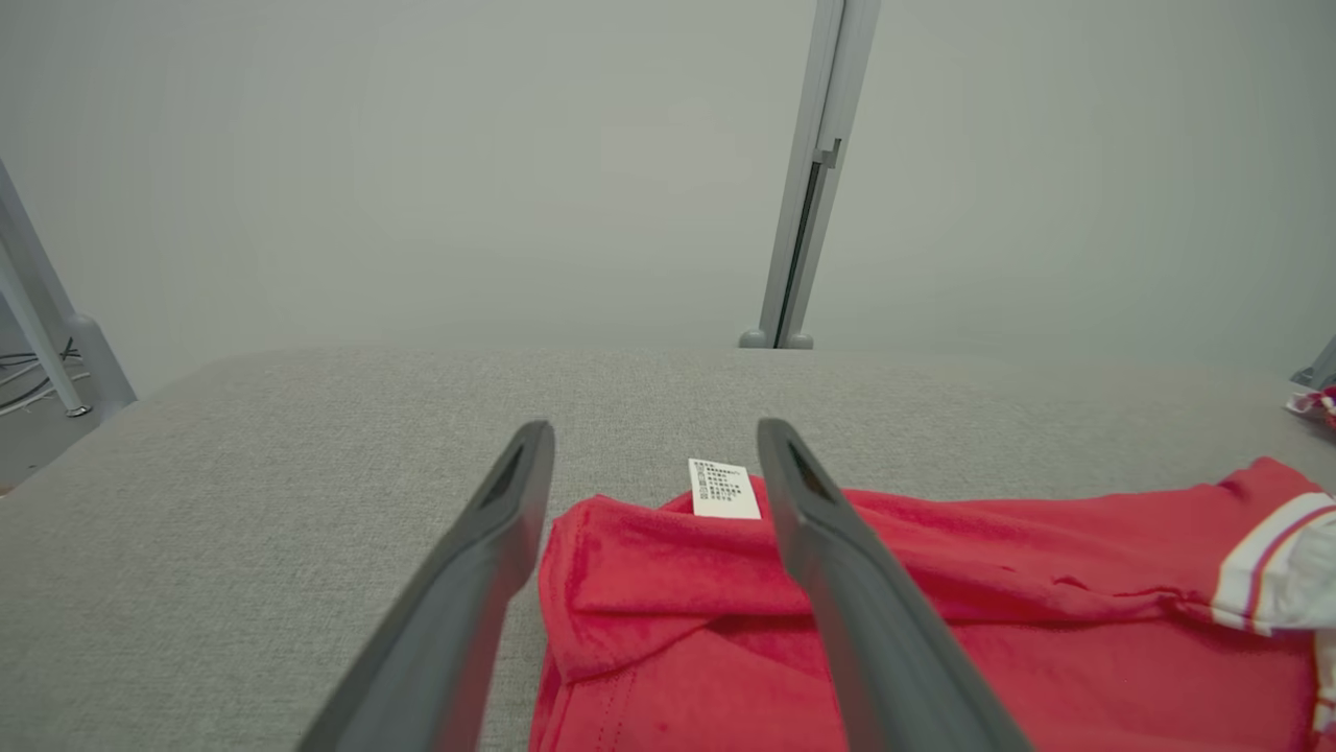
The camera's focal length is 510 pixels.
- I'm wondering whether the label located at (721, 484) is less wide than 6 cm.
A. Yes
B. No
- A. Yes
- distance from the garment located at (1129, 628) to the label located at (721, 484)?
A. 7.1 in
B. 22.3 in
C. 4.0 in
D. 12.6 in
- A. 7.1 in
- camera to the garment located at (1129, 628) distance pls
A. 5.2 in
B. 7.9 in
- B. 7.9 in
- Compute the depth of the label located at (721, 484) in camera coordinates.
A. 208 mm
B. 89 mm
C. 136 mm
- A. 208 mm
